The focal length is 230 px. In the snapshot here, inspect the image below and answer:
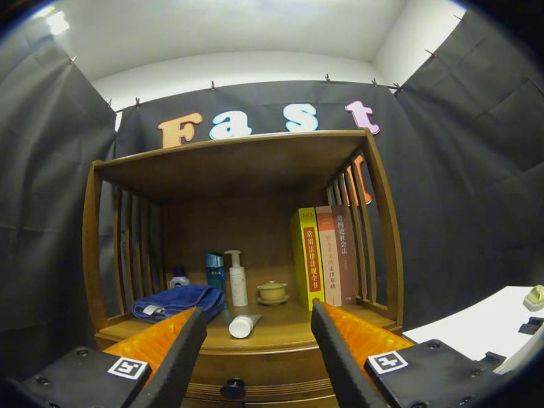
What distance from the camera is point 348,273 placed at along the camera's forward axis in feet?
1.666

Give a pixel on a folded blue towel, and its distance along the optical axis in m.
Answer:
(178, 302), 0.435 m

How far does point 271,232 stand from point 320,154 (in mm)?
343

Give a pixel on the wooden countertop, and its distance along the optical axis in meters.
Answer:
[286,332], 0.361 meters

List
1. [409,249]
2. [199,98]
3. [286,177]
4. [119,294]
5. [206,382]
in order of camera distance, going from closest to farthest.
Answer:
[206,382], [119,294], [286,177], [409,249], [199,98]

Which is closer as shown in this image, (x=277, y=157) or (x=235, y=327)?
(x=235, y=327)

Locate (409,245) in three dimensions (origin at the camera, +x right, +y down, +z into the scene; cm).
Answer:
(74.1, 24.1, 104.8)

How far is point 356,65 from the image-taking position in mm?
1647

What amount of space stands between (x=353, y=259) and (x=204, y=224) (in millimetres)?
478

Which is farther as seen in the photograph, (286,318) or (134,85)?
(134,85)

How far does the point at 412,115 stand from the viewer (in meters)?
1.300

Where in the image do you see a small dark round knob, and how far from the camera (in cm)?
(232, 388), 25.3 cm

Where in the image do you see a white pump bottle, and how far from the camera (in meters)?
[237,279], 0.628 meters

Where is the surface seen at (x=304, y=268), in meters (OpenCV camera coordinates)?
(0.081, 0.180, 0.539)

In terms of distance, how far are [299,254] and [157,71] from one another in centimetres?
204.7

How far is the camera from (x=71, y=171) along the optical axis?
0.837 meters

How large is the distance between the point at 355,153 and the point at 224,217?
18.24 inches

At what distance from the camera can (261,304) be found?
61.3 cm

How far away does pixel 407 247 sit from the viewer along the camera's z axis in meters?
1.047

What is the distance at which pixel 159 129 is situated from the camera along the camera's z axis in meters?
1.237

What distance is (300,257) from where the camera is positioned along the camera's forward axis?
0.590 meters

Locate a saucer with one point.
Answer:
[273,302]
